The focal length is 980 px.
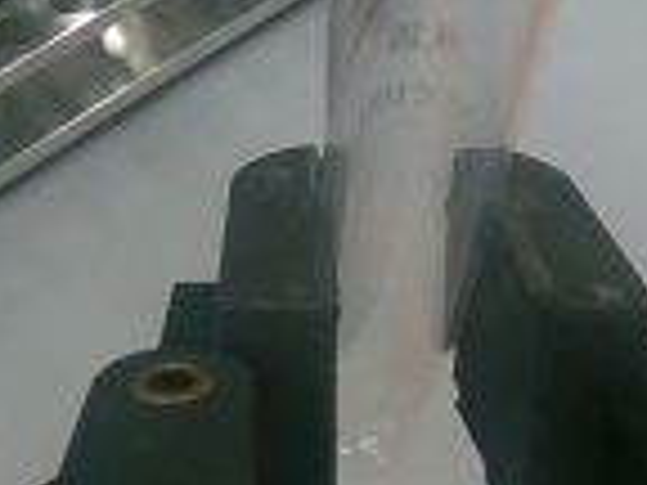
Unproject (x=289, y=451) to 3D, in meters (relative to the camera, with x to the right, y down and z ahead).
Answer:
(-0.003, 0.017, 0.080)

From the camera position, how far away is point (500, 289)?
86 mm

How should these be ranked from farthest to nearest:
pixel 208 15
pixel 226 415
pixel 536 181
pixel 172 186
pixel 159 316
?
pixel 208 15
pixel 172 186
pixel 159 316
pixel 536 181
pixel 226 415

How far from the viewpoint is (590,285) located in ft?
0.258

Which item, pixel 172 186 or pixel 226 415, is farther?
pixel 172 186

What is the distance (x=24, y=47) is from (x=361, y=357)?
223mm

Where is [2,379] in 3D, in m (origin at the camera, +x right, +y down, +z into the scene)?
(-0.087, 0.037, 0.266)

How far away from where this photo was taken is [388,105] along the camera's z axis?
72mm

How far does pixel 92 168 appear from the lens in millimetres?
315

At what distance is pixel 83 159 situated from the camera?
12.52 inches

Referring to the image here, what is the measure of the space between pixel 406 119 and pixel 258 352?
22mm

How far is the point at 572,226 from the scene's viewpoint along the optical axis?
0.287 feet

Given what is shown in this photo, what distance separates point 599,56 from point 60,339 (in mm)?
187

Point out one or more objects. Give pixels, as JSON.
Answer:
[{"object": "clear glass test tube", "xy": [456, 20]}]

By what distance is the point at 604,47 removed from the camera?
31.4 centimetres

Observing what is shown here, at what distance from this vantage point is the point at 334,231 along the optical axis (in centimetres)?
8.7

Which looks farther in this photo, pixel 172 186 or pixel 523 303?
pixel 172 186

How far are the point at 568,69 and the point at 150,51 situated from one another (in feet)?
0.443
